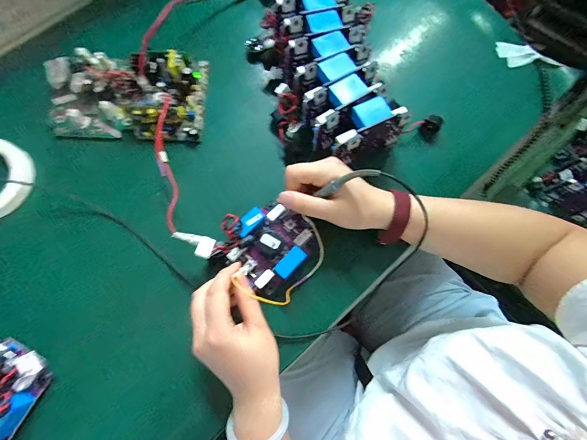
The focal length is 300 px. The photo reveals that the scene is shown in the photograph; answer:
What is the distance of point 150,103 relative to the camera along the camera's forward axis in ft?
1.289

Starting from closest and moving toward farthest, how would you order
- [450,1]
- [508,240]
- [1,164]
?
[508,240]
[1,164]
[450,1]

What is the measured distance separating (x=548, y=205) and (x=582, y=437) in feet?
1.877

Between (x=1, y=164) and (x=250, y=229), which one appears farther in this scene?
(x=1, y=164)

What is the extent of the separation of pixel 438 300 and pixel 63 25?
732 millimetres

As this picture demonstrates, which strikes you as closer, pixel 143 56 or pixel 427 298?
pixel 143 56

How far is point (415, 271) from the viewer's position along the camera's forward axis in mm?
575

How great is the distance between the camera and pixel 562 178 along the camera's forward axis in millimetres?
601

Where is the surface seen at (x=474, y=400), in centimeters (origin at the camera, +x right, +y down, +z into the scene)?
(15.5, 15.5, 26.1)

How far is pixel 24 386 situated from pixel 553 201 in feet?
2.884

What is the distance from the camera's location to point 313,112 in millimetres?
377

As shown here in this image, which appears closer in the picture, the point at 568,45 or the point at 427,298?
the point at 427,298

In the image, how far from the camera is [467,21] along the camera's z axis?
0.493m

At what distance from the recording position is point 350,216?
0.324 meters

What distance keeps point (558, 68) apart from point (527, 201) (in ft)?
0.955

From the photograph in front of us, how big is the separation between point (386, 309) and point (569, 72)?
0.453 m

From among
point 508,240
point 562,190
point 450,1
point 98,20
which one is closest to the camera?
point 508,240

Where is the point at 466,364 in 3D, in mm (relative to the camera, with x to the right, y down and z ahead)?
(159, 133, 280)

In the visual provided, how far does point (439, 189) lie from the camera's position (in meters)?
0.742

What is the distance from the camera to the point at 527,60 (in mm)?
461

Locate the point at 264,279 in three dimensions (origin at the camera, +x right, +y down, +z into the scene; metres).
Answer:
(-0.033, 0.068, 0.347)

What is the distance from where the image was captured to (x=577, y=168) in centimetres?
58.3

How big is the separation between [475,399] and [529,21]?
1822 millimetres
